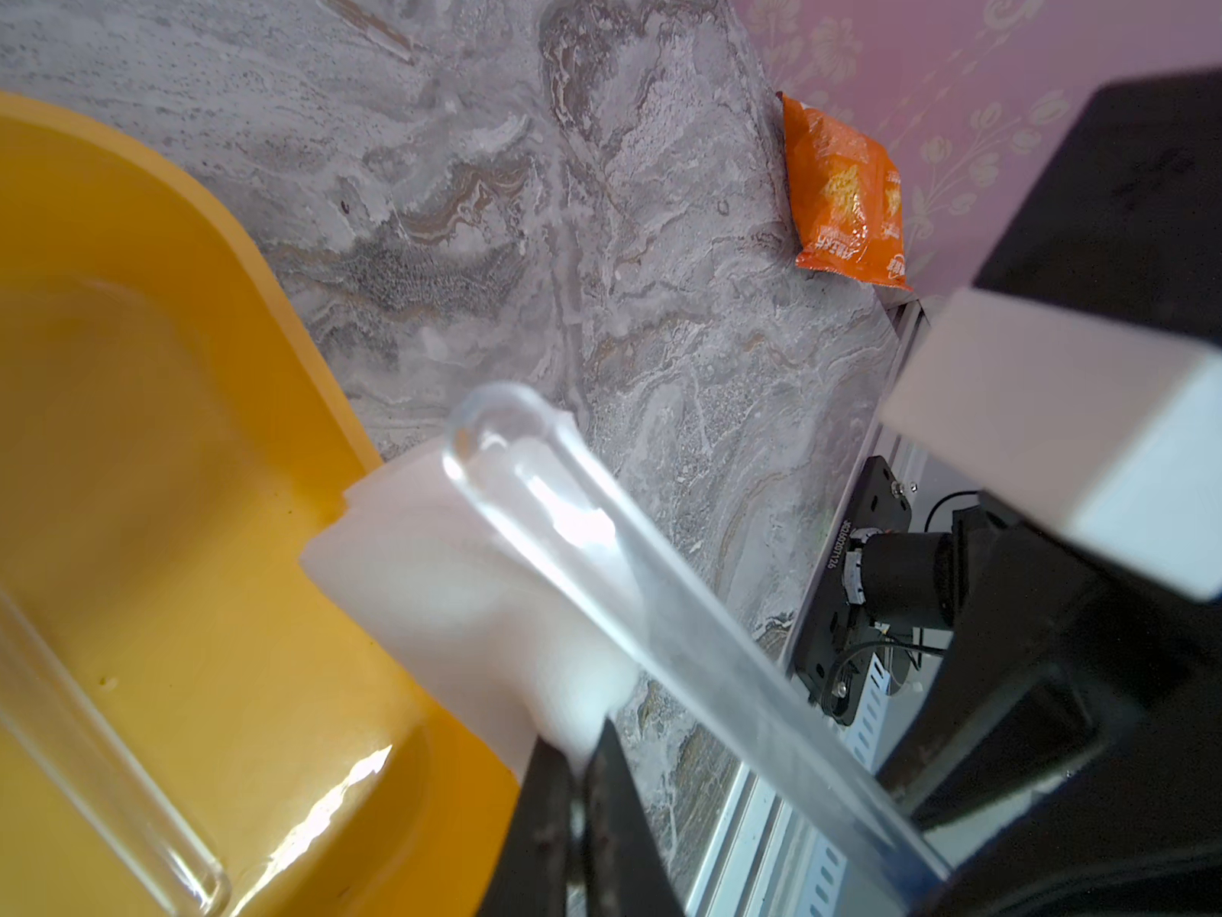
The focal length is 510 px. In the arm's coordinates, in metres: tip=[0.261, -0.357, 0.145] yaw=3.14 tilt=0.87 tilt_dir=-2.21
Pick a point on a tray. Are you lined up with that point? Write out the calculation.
Tray: at (91, 238)
Spot straight below the gripper: (385, 648)
Error right in the picture ≈ -0.095 m
Error up in the picture ≈ 0.116 m
Picture right, in the arm's axes = (cos(yaw), sin(yaw)) = (cos(3.14), sin(3.14)) = (-1.000, 0.002)
Picture up, in the arm's axes = (-sin(yaw), cos(yaw)) = (-0.002, -1.000)
Move = error right · picture right + error up · picture up = -0.095 · (-1.000, 0.002) + 0.116 · (-0.002, -1.000) = (0.095, -0.116) m
Goal = tip + move = (0.261, -0.357) + (0.095, -0.116) = (0.356, -0.473) m
Distance to move = √(0.095² + (-0.116)²) = 0.150 m
Lined up (within 0.02 m)? 0.150 ≥ 0.02, so no
